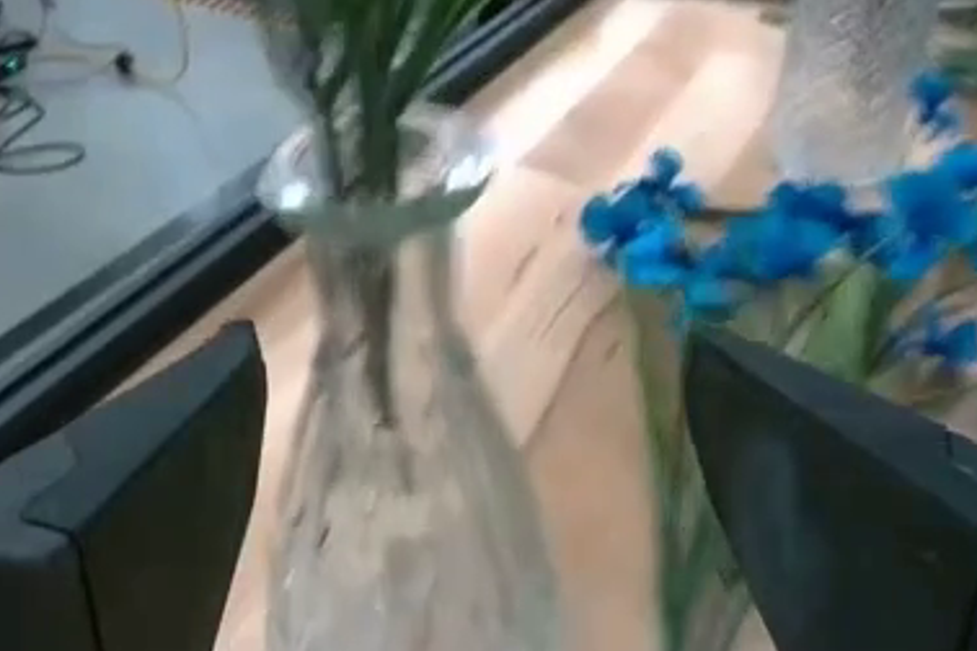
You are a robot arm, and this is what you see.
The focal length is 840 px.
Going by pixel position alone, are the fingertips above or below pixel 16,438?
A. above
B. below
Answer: A
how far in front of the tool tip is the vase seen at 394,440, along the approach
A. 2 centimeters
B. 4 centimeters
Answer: B
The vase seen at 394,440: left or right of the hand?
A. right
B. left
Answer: B
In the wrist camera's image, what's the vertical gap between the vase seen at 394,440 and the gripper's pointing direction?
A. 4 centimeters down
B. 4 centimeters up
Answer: A
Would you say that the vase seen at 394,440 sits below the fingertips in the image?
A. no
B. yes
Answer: B
